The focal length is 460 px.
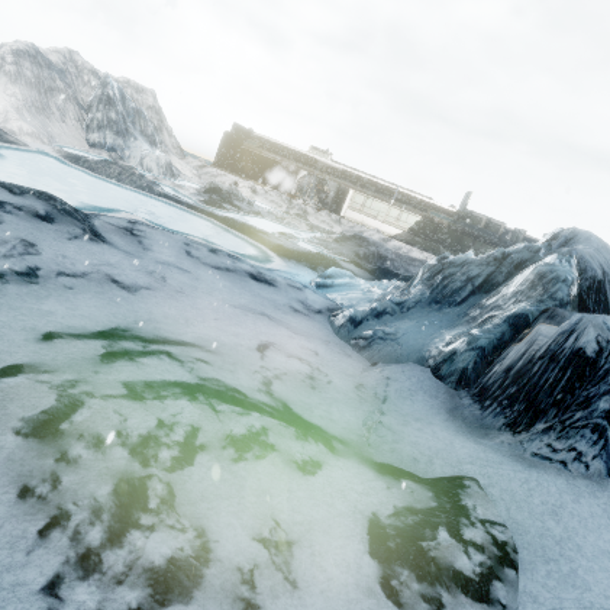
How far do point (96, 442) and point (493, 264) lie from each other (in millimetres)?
11698

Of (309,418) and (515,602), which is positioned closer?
(515,602)

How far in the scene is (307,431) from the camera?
22.9 ft

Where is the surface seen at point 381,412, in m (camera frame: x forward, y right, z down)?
(9.17, 1.46, 2.06)

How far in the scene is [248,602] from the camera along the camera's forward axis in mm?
4147

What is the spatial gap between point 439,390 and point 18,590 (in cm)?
854

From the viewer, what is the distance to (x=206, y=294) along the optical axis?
12.0 meters

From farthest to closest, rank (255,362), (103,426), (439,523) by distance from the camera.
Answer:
(255,362), (439,523), (103,426)

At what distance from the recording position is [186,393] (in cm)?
639

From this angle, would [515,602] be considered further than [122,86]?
No

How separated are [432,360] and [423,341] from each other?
783mm

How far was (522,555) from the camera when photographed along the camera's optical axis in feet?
19.1

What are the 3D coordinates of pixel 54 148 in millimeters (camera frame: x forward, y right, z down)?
(25357, -14392, -8979)

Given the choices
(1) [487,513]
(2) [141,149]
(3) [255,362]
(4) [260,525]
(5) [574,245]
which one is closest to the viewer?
(4) [260,525]

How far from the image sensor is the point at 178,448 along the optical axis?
5.26 m

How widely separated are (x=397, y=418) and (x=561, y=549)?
3.48 meters

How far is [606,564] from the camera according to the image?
5.83 meters

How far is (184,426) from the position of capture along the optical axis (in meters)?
5.58

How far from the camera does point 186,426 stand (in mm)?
5588

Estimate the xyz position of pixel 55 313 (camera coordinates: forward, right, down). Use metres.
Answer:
(8.01, -4.46, 0.15)

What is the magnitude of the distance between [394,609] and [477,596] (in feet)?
3.35

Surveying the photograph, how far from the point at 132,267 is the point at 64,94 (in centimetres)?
2701

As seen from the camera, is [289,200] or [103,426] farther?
[289,200]
